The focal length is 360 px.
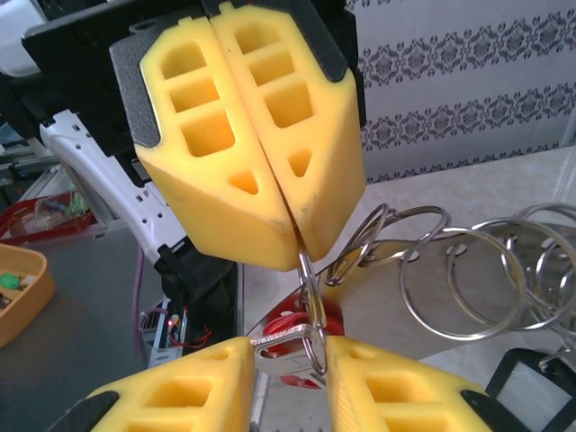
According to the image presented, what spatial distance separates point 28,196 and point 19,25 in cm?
77.1

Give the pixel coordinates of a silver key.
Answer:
(274, 341)

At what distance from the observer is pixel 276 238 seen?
6.8 cm

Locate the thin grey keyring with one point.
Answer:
(310,288)

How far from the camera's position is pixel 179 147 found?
7.4cm

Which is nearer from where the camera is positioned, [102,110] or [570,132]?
[102,110]

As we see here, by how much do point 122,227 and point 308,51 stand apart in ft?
2.389

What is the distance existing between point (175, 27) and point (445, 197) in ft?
2.071

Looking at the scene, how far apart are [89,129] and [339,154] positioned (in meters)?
0.092

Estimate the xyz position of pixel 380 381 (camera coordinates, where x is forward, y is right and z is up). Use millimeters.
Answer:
(70, 18, -32)

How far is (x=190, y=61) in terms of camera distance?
3.47 inches

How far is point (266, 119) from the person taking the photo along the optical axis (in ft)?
0.244

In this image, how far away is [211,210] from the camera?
73 mm

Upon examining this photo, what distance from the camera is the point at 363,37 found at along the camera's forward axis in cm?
60.2

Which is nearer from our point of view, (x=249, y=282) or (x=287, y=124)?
(x=287, y=124)

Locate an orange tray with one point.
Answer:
(18, 288)

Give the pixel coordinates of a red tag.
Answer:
[292, 319]

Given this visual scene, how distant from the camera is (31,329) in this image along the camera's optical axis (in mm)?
545

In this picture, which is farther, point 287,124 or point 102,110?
point 102,110

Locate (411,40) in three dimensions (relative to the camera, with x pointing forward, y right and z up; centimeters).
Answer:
(61.2, 21.5, 31.3)

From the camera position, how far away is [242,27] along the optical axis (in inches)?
3.42
